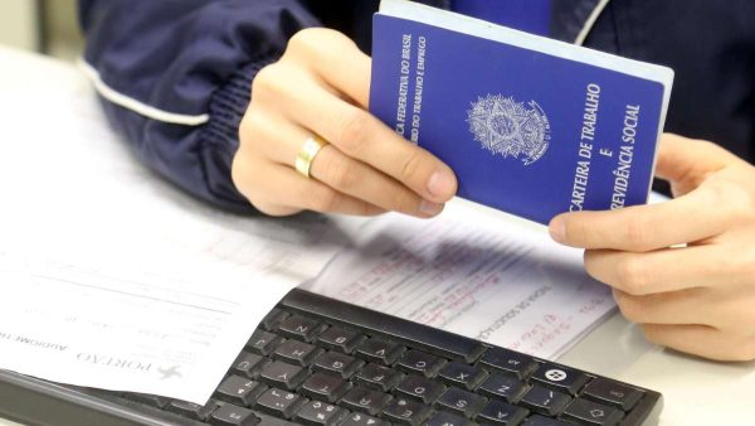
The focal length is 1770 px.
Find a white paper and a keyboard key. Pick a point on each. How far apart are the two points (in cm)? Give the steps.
White paper: pixel (471, 280), depth ≈ 81.5 cm
Keyboard key: pixel (612, 393), depth ≈ 69.9 cm
Gap across the image ≈ 6.4 cm
Depth gap = 81.5 − 69.9 = 11.6 cm
Straight-line distance = √(gap across the image² + depth gap²) = √(6.4² + 11.6²) = 13.2 cm
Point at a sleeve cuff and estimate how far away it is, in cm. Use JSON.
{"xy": [227, 135], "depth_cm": 87.5}
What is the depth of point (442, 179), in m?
0.773
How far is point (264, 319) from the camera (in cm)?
74.8
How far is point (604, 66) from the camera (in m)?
0.705
